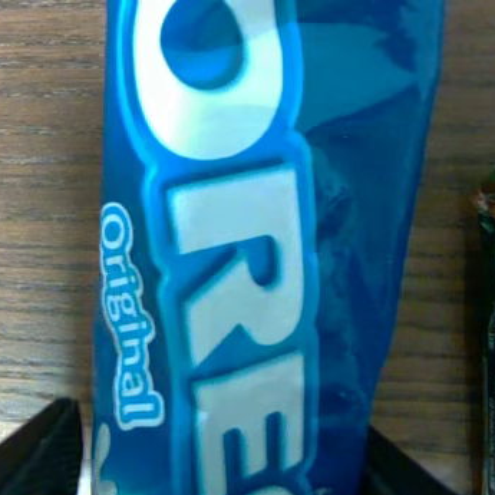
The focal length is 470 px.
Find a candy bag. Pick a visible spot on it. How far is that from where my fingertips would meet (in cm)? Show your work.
Where the fingertips would meet: at (189, 423), depth ≈ 9.5 cm
Candy bag: at (269, 92), depth ≈ 5.8 cm
Forward = object depth − fingertip depth = 5.8 − 9.5 = -3.7 cm
Right of the fingertips ≈ 1.0 cm
Down from the fingertips ≈ -5.4 cm
Straight-line distance = √(forward² + right² + down²) = √((-3.7)² + 1.0² + (-5.4)²) = 6.6 cm
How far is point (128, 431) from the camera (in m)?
0.065
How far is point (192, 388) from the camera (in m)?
0.062
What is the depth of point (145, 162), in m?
0.060
